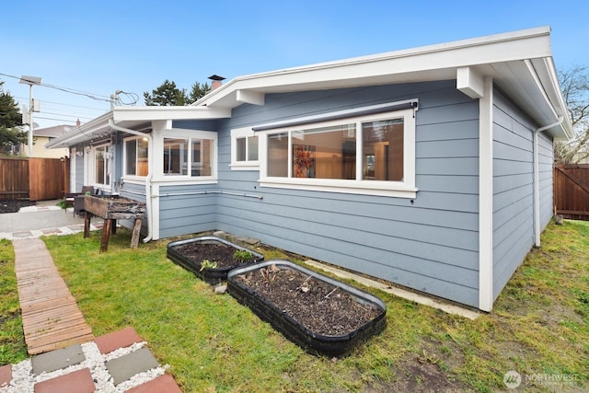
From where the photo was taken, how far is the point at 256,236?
18.0 ft

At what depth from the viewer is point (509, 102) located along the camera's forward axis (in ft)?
11.7

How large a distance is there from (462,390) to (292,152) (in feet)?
12.0

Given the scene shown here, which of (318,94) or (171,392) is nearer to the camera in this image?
(171,392)

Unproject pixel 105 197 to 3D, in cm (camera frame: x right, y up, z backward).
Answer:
(-426, -2, -653)

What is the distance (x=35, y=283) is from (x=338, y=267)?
3.79 meters

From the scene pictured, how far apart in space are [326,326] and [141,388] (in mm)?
1361

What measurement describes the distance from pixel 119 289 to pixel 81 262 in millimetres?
1412

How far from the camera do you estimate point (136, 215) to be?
501cm

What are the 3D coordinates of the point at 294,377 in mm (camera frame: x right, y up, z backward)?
(-3, -1226, -1960)

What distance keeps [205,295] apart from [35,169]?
488 inches

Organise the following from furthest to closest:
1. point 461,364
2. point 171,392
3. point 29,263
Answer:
1. point 29,263
2. point 461,364
3. point 171,392

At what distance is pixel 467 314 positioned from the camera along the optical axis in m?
2.83

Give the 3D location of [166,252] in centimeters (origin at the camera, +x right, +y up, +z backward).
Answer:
(-211, -92, -477)

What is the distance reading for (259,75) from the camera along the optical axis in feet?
14.6

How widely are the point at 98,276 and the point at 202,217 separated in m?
2.63

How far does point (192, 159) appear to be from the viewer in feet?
19.5

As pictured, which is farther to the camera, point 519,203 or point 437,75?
point 519,203

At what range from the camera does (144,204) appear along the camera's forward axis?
5.14 meters

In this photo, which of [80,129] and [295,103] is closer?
[295,103]

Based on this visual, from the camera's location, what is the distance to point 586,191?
8.78 metres

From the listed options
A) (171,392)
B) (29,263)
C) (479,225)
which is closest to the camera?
(171,392)

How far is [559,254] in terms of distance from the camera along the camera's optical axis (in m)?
4.93
